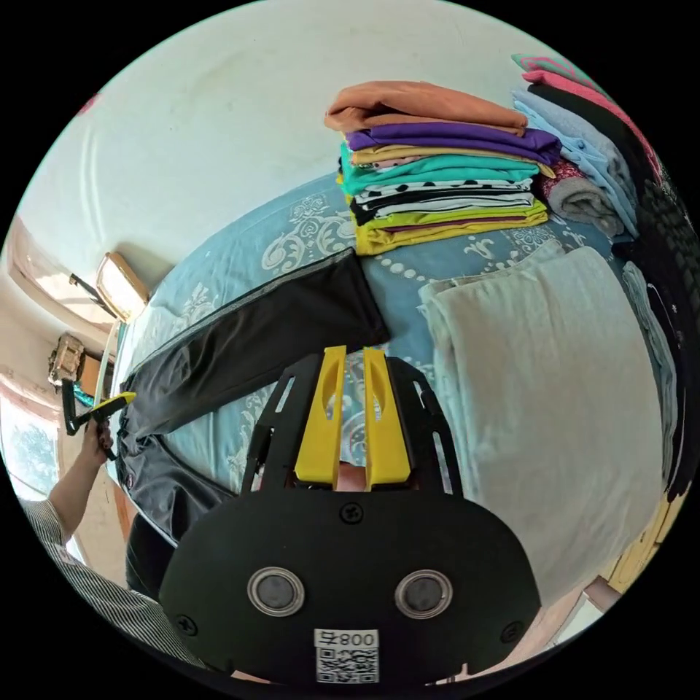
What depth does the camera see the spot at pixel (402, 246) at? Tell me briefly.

Close to 30.9 cm.

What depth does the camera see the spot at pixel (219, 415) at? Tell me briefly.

Close to 31.5 cm.

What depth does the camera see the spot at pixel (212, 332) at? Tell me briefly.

Close to 39.9 cm.

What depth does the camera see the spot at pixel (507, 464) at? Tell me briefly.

Close to 14.3 cm.

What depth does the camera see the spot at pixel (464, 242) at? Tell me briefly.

Close to 27.5 cm.

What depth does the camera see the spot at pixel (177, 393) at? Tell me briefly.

Close to 38.3 cm.

